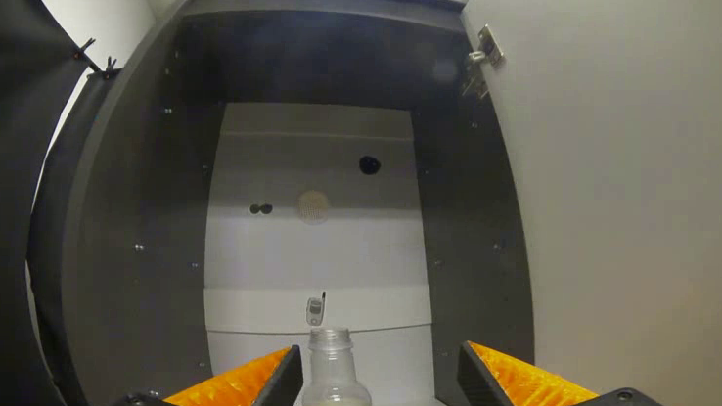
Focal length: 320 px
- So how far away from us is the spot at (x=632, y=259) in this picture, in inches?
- 5.3 inches
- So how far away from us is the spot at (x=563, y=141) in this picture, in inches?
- 7.9 inches
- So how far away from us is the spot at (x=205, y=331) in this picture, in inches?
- 15.6 inches
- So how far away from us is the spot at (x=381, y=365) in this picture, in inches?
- 16.9 inches
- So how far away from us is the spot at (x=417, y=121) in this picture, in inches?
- 21.5 inches
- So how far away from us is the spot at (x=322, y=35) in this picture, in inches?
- 13.7 inches
